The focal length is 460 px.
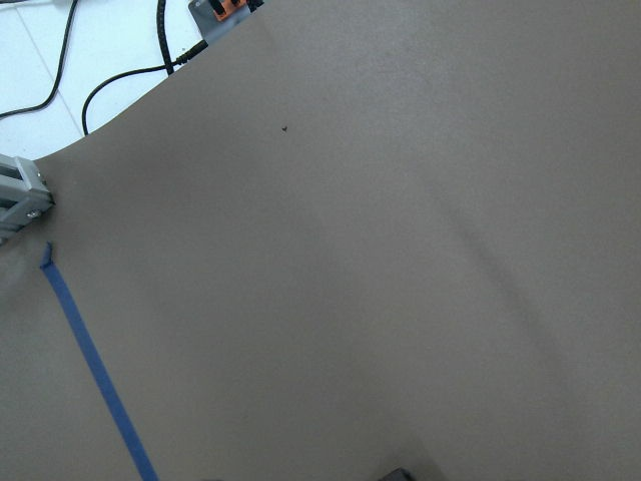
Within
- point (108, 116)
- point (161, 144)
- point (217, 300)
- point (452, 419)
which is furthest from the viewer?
point (108, 116)

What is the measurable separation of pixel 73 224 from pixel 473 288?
260mm

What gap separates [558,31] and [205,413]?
0.993 ft

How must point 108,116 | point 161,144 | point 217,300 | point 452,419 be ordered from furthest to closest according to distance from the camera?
point 108,116 → point 161,144 → point 217,300 → point 452,419

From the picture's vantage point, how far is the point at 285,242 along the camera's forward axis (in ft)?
0.923

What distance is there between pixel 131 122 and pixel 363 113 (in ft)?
0.514

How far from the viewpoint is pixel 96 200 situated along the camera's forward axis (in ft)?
1.021

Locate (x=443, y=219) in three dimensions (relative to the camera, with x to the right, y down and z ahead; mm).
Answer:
(69, -11, 263)

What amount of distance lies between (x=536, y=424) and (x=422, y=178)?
0.475 ft

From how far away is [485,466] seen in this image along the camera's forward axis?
9.60 inches

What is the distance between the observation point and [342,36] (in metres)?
0.289

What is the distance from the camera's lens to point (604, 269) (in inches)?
9.57

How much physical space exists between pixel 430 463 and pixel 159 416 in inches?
6.41

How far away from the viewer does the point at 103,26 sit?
0.450 meters

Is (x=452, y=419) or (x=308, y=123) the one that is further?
(x=308, y=123)

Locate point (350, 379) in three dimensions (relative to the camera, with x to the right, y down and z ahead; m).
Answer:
(0.016, 0.080, 0.264)

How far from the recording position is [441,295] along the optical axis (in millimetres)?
259

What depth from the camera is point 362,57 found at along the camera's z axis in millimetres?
285

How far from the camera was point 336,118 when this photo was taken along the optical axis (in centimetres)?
28.4

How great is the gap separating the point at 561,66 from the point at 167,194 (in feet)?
0.813

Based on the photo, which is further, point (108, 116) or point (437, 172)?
point (108, 116)

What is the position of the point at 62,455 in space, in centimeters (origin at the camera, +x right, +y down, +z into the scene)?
(-16.6, 13.9, 29.6)

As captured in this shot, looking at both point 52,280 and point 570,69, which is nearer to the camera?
point 570,69
